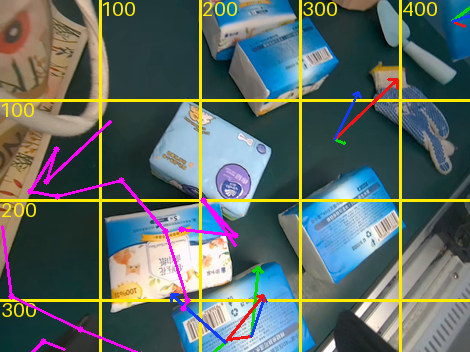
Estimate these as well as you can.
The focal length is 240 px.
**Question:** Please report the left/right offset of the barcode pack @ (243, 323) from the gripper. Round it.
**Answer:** Maybe 3 centimeters to the right.

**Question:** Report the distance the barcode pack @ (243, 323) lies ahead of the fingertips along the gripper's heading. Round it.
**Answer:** 9 centimeters more.

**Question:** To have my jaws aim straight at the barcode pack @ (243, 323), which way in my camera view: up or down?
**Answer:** In the picture, down.

